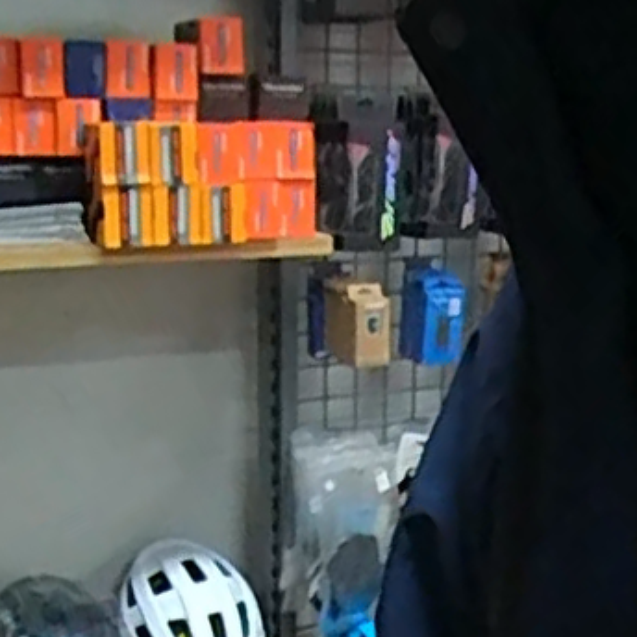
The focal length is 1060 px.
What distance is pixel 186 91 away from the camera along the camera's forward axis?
132.7 centimetres

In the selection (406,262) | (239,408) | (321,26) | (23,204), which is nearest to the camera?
(23,204)

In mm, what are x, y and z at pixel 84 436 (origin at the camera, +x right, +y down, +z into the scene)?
(-369, 185, 1688)

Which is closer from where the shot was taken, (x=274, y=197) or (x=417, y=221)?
(x=274, y=197)

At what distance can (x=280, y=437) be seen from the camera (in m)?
1.660

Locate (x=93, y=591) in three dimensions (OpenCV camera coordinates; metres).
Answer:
(-0.347, 0.420, 1.664)

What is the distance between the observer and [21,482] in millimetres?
1648

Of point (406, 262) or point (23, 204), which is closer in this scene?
point (23, 204)

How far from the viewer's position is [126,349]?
5.467ft

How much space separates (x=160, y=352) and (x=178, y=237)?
1.487 ft

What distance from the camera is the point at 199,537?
1821mm

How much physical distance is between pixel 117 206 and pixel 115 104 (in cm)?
13.1

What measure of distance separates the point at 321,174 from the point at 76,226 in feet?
1.081

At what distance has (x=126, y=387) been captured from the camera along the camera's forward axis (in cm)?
168.2

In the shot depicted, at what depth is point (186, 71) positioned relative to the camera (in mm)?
1312

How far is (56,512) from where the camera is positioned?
1.686m

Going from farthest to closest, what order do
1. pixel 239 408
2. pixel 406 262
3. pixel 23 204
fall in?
pixel 239 408
pixel 406 262
pixel 23 204

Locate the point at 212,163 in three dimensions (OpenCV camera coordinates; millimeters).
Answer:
(-127, -184, 1255)

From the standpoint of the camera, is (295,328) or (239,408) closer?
(295,328)

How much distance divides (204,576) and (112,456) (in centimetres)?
24.1

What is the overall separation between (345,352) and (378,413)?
11.6cm

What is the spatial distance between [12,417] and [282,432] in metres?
0.412

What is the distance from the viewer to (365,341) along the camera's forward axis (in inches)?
58.33
